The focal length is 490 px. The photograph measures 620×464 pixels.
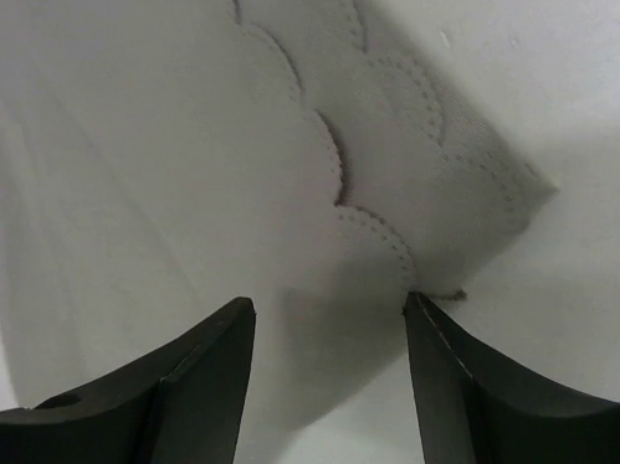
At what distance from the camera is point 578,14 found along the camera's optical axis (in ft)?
0.361

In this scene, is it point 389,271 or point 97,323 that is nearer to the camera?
point 389,271

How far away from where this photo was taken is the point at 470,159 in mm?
127

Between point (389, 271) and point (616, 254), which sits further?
point (389, 271)

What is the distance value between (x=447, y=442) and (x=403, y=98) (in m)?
0.090

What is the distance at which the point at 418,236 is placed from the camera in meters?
0.141

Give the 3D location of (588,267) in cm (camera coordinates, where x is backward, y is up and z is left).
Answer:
(-11.9, -0.9, -7.0)

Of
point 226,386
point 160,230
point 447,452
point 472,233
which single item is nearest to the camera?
point 447,452

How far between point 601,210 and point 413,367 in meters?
0.061

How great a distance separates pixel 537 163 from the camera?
0.399ft

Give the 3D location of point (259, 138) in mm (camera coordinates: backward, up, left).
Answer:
(-168, 32, 17)

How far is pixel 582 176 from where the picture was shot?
11.6cm

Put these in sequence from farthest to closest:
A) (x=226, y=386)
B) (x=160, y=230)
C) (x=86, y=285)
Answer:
(x=86, y=285)
(x=160, y=230)
(x=226, y=386)

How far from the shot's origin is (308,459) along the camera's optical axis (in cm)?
19.8

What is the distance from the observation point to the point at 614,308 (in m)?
0.117

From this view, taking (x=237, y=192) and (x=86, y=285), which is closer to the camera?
(x=237, y=192)

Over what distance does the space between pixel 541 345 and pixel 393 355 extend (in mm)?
48

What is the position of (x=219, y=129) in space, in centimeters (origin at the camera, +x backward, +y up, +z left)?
(-17.9, 3.7, 3.2)

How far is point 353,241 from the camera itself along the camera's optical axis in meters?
0.155

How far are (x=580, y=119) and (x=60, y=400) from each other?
12.2 centimetres

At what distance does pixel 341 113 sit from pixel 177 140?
0.255 ft

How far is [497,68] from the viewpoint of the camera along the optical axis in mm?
124

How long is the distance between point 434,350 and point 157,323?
0.173 m
